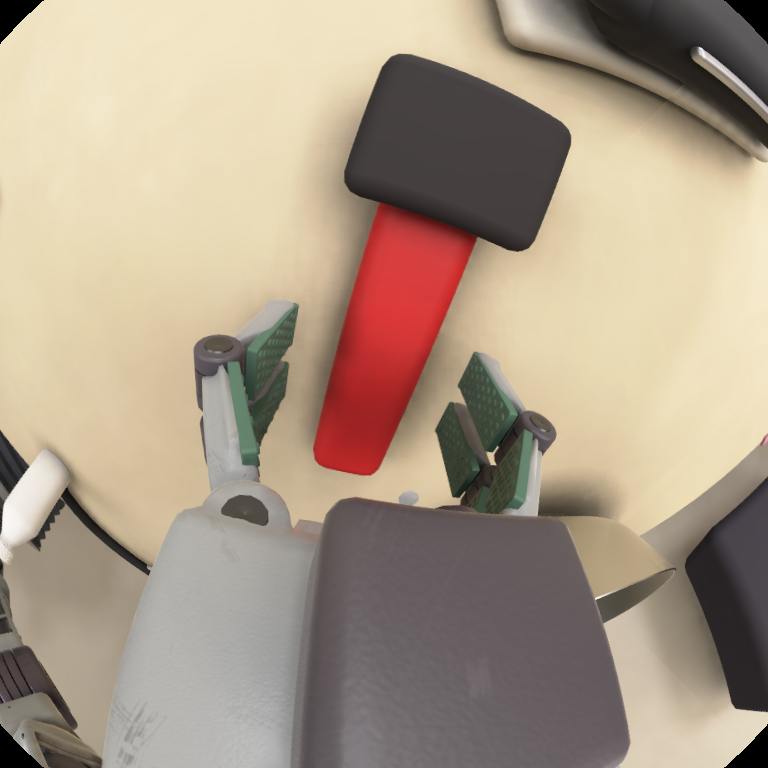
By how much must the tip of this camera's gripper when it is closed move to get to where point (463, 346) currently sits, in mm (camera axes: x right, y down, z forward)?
(49, -22, 34)

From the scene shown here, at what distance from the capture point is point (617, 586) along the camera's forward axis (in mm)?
134

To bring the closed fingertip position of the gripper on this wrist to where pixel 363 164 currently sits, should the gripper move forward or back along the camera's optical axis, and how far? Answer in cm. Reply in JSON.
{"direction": "back", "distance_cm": 5.4}

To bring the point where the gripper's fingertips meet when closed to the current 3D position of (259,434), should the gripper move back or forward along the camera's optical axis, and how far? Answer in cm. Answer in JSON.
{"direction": "back", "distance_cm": 2.1}

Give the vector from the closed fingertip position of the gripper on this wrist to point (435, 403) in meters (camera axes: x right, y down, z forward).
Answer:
(0.037, 0.011, 0.056)

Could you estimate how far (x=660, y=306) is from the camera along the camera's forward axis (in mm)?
151

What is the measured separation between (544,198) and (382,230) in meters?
0.06

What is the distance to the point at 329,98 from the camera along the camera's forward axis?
0.10 meters

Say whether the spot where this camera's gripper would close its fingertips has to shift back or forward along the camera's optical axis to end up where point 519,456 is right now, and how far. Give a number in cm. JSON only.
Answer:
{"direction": "back", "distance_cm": 5.3}

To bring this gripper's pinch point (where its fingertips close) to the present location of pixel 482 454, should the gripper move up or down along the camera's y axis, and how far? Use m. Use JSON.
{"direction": "down", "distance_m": 0.029}

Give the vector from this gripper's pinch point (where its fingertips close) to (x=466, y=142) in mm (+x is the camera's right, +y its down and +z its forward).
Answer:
(31, -80, -59)

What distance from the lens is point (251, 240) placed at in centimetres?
13.5

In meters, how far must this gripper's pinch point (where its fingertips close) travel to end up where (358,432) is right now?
0.04

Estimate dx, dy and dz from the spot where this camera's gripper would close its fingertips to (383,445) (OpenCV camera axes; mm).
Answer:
(4, 34, 38)

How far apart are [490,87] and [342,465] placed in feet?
0.65

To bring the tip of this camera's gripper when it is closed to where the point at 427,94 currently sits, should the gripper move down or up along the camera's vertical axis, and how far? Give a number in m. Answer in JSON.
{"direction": "up", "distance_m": 0.094}

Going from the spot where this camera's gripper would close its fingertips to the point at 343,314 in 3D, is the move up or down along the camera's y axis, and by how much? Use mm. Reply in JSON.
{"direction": "up", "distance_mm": 38}

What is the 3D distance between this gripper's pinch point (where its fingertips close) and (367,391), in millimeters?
16

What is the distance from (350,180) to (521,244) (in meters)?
0.06

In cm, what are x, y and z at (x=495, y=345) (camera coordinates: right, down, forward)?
(6.4, -2.2, 17.0)
